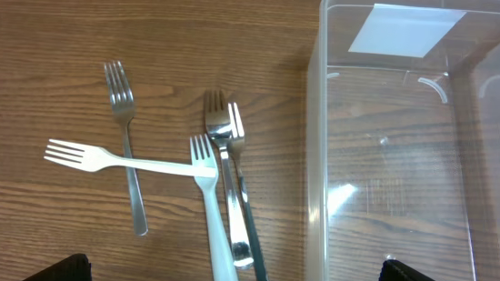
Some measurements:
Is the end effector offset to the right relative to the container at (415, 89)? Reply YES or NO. NO
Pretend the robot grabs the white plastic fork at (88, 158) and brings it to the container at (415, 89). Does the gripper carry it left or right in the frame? right
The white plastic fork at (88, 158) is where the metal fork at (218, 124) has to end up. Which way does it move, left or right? left
